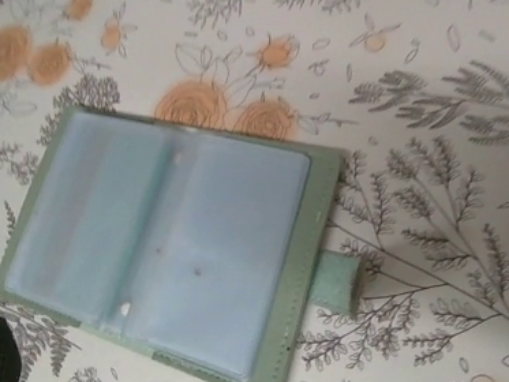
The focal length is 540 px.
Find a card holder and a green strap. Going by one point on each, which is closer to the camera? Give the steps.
Card holder: at (167, 239), depth ~ 23.8 cm
Green strap: at (337, 283), depth ~ 21.1 cm
Compare the depths: 21.1 < 23.8
Closer: green strap
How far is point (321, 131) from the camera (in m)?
0.24
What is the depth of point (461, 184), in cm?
21.2
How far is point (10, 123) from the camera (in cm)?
30.8
